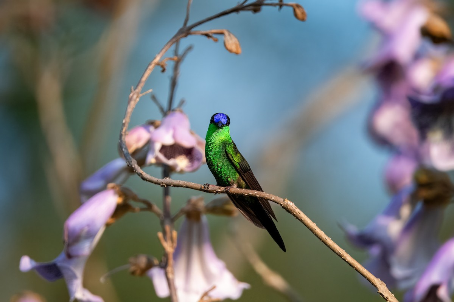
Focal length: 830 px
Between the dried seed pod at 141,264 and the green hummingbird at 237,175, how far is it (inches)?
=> about 3.5 inches
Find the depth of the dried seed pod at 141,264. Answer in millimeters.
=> about 501 millimeters
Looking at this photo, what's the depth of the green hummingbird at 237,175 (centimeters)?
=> about 46.1 centimeters
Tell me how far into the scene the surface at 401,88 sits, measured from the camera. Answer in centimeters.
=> about 66.4 centimeters
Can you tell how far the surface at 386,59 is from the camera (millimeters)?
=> about 675 millimeters
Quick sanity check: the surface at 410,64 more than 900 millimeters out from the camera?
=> no
